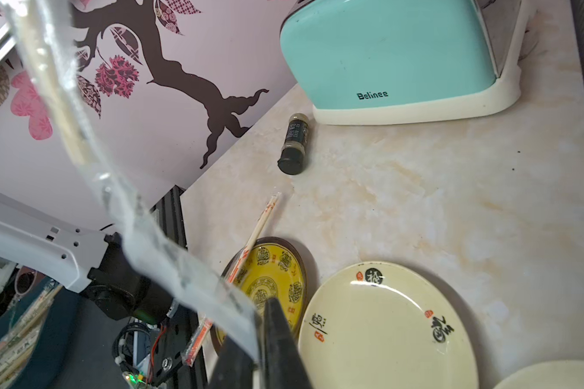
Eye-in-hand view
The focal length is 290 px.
For someone standing behind the camera and looking the same way, is the mint toaster to their right or left? -> Right.
If the mint toaster were shoved to the left across the picture, would it head toward the edge or the middle? -> The middle.
Sweeping your gaze up the frame from its lower edge, which would you notice first, the mint toaster or the small dark bottle @ 294,142? -> The small dark bottle.
Would `dist(the mint toaster) > dist(the small dark bottle @ 294,142)` evaluate to true, with dist measured from the camera? -> No.
